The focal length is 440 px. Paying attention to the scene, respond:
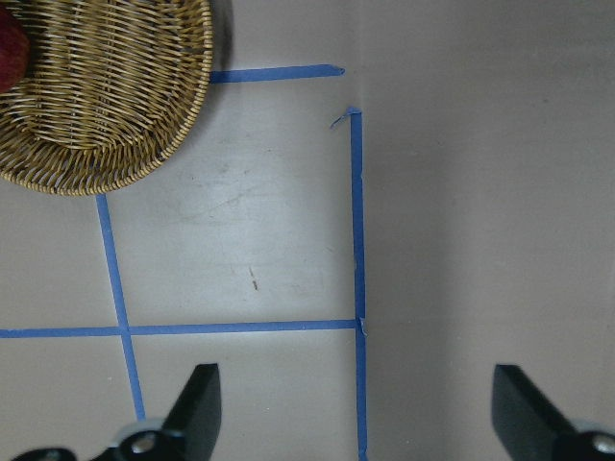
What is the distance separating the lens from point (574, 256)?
0.414 metres

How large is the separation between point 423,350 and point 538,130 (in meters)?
0.232

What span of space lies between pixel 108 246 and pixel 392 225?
27.1cm

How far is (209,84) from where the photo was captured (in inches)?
15.04

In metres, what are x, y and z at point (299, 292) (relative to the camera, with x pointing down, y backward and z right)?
(0.061, -0.433, -0.012)

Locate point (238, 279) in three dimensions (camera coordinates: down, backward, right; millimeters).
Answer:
(49, -432, -71)

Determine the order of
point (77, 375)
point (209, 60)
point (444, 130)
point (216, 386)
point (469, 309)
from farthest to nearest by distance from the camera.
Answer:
point (77, 375)
point (469, 309)
point (444, 130)
point (209, 60)
point (216, 386)

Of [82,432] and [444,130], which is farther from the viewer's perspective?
[82,432]

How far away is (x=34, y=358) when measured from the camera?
0.464 meters

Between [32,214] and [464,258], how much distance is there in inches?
16.16

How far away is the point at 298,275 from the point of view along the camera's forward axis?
0.428 metres

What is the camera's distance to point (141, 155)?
1.235 feet

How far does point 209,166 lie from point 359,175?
0.136m

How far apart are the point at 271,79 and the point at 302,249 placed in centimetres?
15.5

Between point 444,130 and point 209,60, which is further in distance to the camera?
point 444,130

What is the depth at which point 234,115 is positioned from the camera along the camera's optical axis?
389mm

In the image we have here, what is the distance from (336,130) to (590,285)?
28.2cm

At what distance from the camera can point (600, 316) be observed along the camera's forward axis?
429mm

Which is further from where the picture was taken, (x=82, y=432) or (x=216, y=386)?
(x=82, y=432)

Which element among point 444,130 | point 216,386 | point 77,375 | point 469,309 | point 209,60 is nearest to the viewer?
point 216,386

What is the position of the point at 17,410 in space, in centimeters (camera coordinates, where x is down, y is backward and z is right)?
(19.8, -48.4, -32.2)

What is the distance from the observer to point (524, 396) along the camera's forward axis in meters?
0.123

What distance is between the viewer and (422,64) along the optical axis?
0.373m
